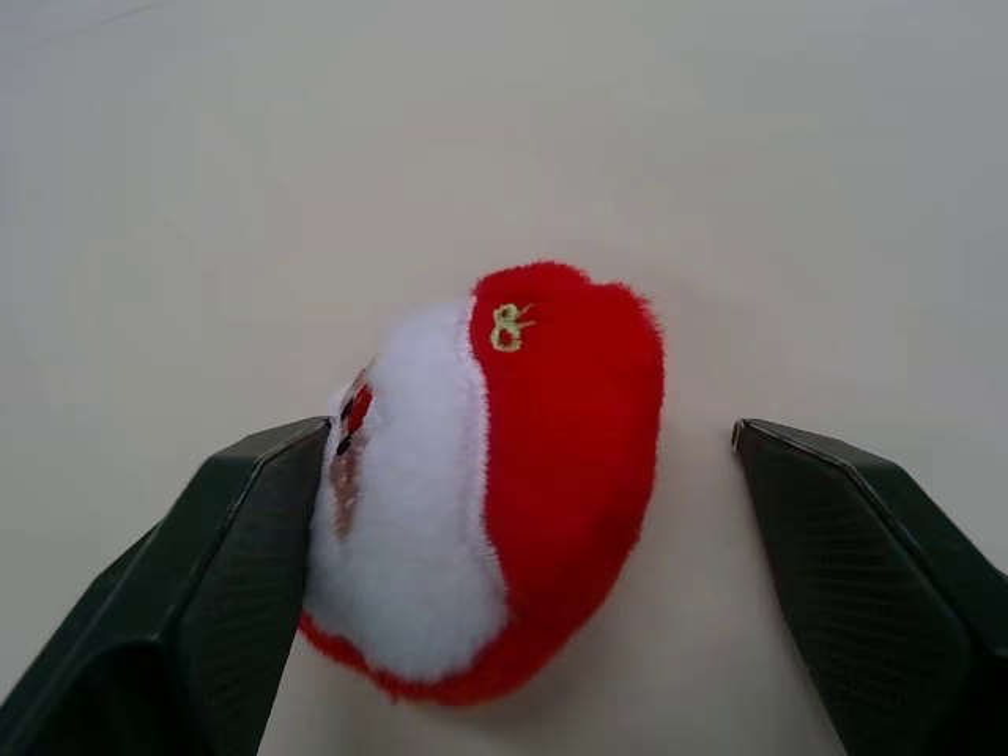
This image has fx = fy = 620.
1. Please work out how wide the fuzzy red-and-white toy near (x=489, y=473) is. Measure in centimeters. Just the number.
4.5
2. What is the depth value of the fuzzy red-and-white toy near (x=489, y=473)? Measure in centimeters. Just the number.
7.9
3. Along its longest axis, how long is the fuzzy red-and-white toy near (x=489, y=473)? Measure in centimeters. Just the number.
6.3
